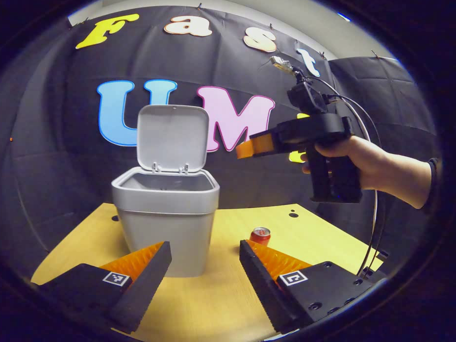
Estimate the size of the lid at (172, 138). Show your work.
Real size: about 19.5 cm
Edges: (137, 136), (207, 140)
Apparent size = sqrt((207 - 137)^2 + (140 - 136)^2) = 70 px
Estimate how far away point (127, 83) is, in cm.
48.0
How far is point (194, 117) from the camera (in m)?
0.40
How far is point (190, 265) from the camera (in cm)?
32.1
